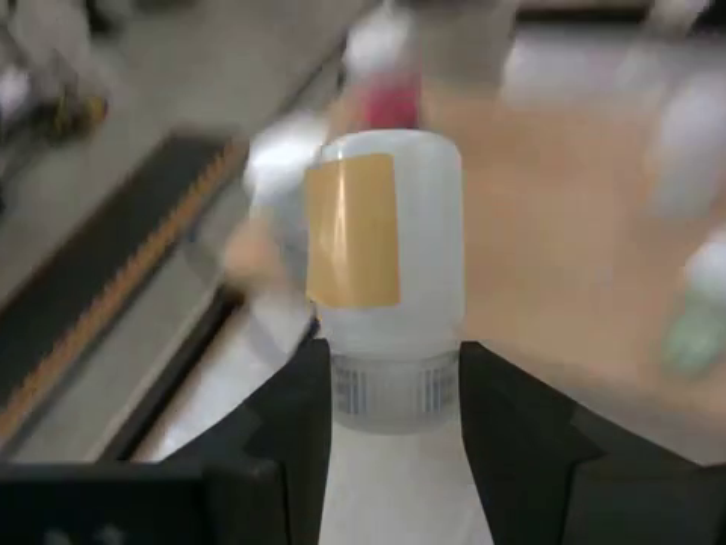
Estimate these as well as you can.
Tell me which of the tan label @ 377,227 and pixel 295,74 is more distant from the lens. pixel 295,74
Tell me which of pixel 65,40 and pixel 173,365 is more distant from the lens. pixel 65,40
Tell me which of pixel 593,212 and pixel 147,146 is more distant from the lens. pixel 147,146
